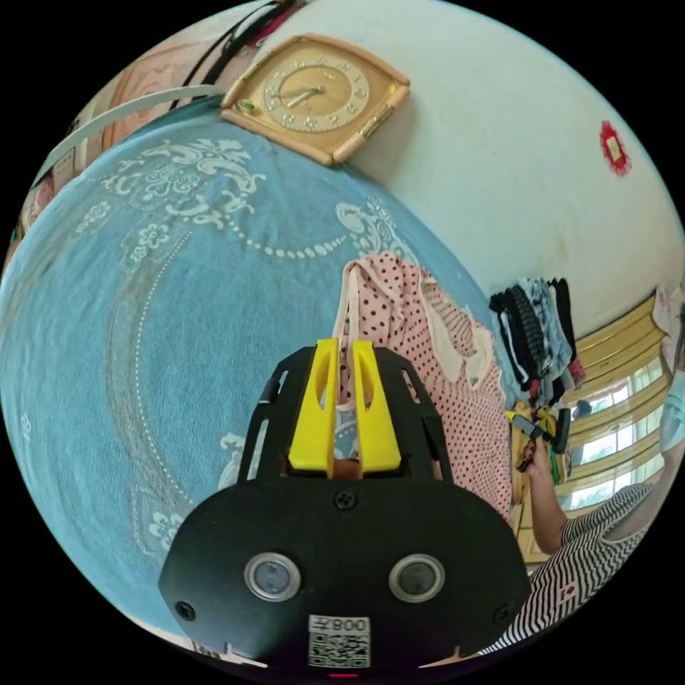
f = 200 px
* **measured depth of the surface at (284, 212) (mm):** 278
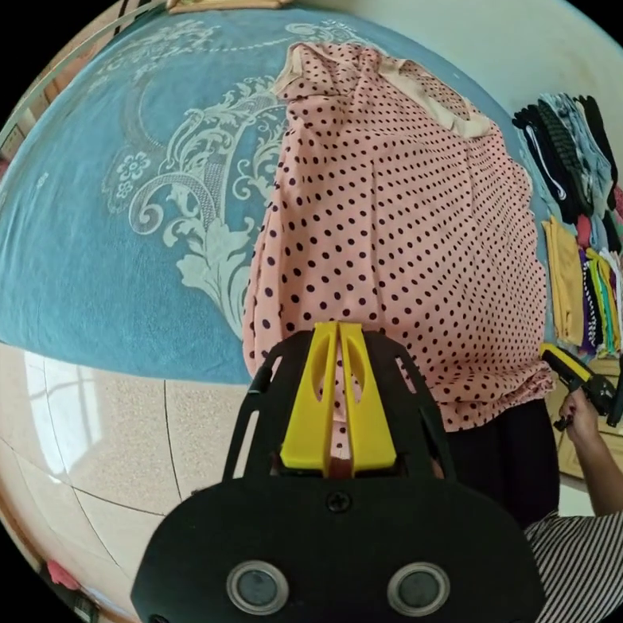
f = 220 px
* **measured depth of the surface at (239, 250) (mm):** 209
